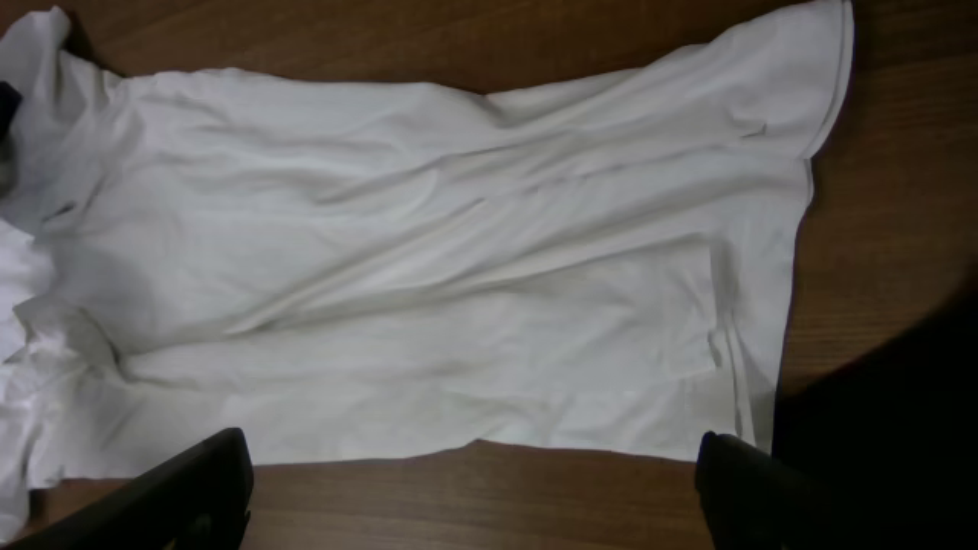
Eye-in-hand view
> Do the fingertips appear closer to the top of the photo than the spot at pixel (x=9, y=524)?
yes
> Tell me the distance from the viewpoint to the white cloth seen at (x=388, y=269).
31.5 cm
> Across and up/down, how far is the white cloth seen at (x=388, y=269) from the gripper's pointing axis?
6.2 cm to the left and 5.8 cm down
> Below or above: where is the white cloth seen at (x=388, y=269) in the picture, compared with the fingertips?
above
